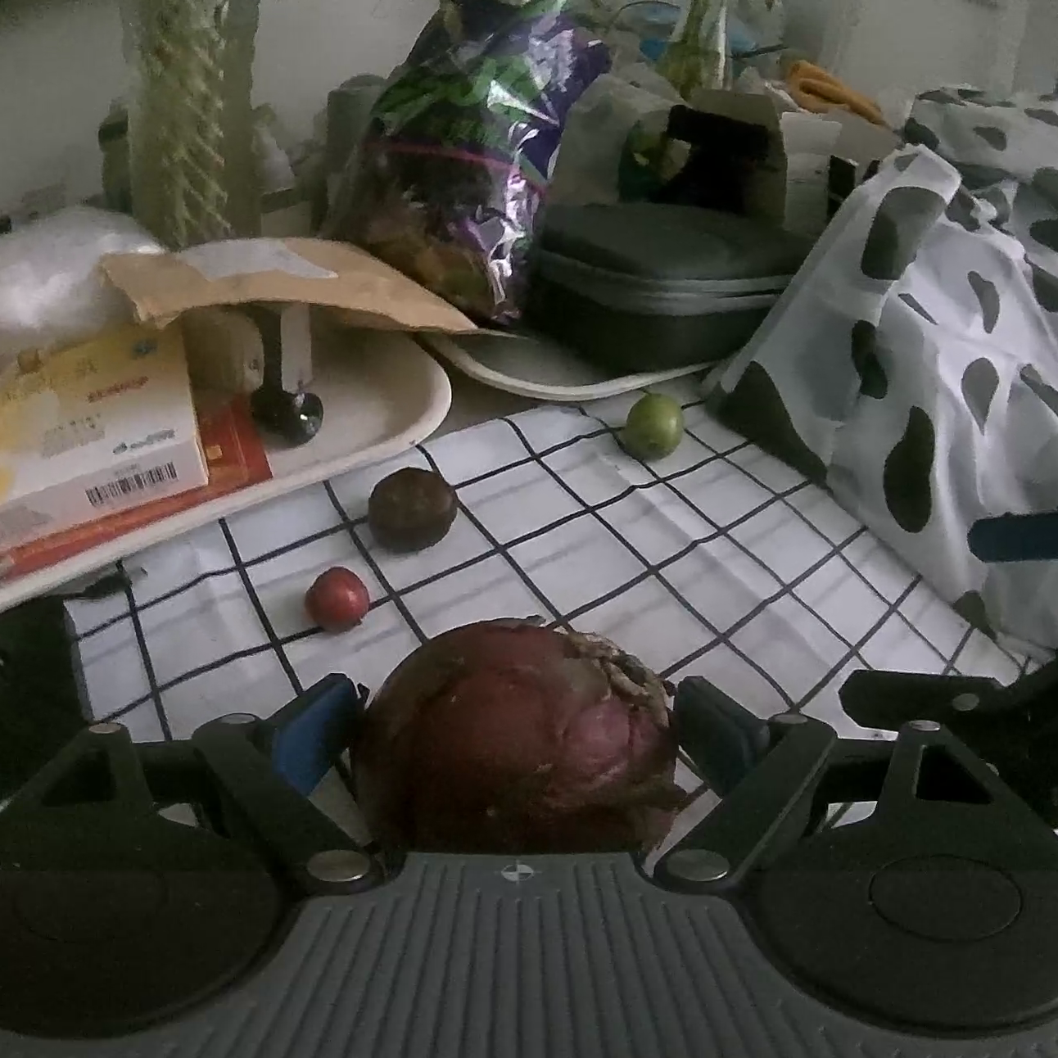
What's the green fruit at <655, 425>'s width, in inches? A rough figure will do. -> 1
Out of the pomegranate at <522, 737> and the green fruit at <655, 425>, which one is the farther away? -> green fruit
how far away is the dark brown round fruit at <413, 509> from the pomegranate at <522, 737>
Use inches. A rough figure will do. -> 5
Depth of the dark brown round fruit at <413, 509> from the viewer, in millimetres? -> 226
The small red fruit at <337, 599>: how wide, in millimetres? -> 21
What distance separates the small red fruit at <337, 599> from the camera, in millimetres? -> 197
